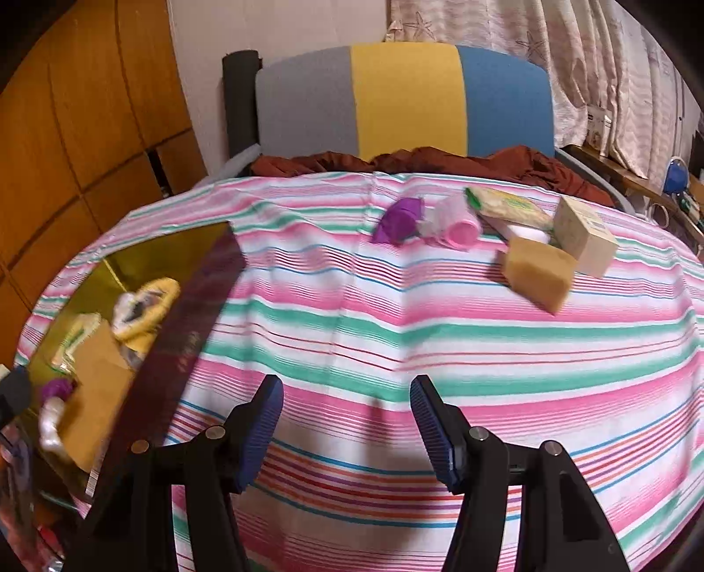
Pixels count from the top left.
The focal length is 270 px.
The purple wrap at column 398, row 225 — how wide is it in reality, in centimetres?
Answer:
3.5
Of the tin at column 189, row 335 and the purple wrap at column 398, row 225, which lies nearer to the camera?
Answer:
tin
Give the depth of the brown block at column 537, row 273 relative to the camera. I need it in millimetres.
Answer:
172
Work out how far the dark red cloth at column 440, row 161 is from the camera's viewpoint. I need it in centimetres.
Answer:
39.5
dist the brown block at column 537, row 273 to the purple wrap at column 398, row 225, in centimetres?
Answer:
13.6
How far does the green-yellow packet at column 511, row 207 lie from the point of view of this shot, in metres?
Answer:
0.225
